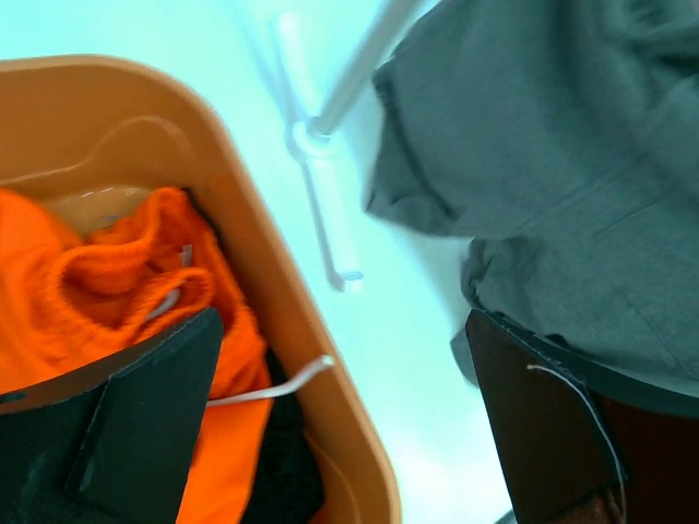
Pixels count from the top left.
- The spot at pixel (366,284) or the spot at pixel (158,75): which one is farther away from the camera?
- The spot at pixel (366,284)
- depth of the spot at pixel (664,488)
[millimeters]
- 61 millimeters
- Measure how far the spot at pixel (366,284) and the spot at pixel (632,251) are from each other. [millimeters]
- 257 millimeters
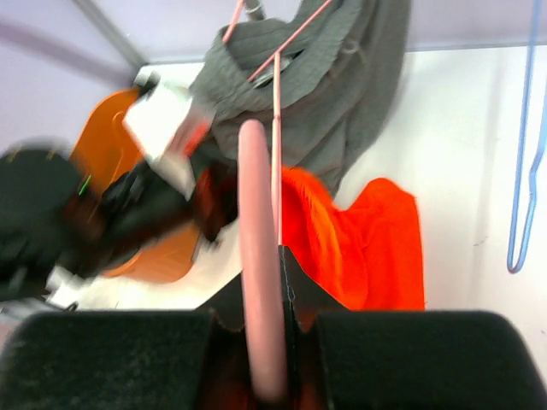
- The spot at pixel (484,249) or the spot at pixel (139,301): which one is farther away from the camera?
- The spot at pixel (139,301)
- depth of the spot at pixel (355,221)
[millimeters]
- 570 millimeters
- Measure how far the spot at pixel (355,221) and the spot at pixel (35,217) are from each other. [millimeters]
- 469 millimeters
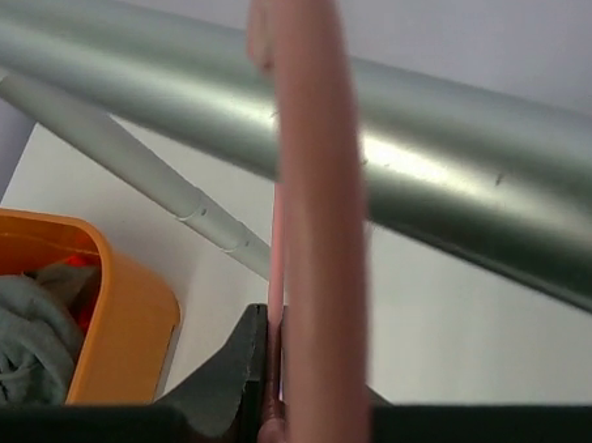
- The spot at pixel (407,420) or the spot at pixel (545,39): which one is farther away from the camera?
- The spot at pixel (545,39)
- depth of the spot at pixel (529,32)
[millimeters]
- 457 millimeters
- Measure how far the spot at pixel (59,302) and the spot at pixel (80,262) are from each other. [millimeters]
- 117 millimeters
